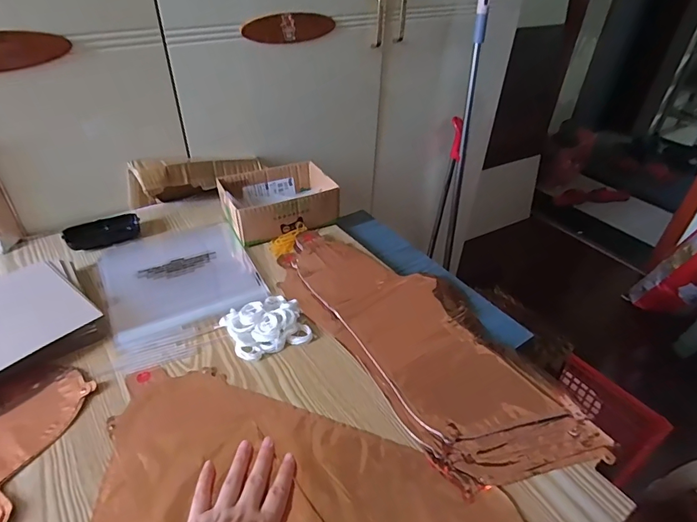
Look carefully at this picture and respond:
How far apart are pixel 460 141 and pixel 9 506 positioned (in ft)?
3.763

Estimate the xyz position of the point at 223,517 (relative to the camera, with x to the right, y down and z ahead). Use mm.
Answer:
(-106, 219, 361)

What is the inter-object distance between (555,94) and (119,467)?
254.5cm

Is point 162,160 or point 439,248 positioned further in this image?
point 439,248

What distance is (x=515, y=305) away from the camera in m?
0.948

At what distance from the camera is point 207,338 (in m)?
0.548

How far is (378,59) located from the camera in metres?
0.953

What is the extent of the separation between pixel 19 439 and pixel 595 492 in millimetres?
576

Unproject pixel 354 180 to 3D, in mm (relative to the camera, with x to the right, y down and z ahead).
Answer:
(15, -208, 1102)

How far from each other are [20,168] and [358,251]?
21.48 inches

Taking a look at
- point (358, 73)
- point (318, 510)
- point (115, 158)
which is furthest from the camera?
point (358, 73)

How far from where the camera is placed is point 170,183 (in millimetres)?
772

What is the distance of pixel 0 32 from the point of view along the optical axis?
58.7 centimetres

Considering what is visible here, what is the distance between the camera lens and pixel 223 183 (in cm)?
76.1

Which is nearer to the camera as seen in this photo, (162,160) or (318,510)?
(318,510)

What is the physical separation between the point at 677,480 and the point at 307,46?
104.5 cm

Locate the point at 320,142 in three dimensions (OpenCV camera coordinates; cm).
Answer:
(-6.5, -27.8, 99.2)

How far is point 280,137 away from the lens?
942 millimetres

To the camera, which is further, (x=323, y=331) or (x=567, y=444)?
(x=323, y=331)

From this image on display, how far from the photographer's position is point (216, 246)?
709mm

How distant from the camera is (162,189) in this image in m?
0.758

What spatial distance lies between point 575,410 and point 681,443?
1764 millimetres

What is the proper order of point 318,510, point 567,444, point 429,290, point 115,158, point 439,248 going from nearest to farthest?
point 318,510 → point 567,444 → point 429,290 → point 115,158 → point 439,248
